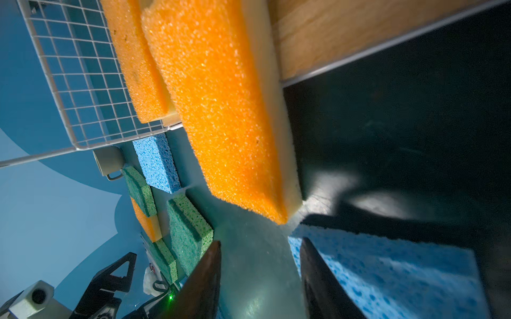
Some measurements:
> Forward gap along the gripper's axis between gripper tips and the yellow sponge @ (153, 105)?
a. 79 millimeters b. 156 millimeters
a. 79 millimeters
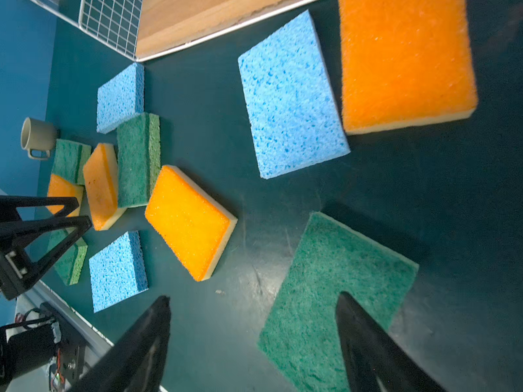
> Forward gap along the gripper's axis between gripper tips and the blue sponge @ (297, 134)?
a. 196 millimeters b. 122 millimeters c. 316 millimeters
b. 122 millimeters
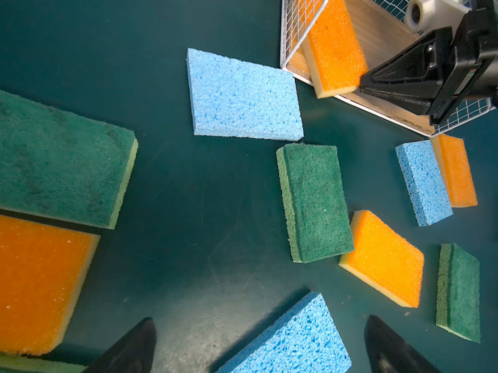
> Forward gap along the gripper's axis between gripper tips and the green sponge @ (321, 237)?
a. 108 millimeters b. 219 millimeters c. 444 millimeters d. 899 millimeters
a. 108 millimeters
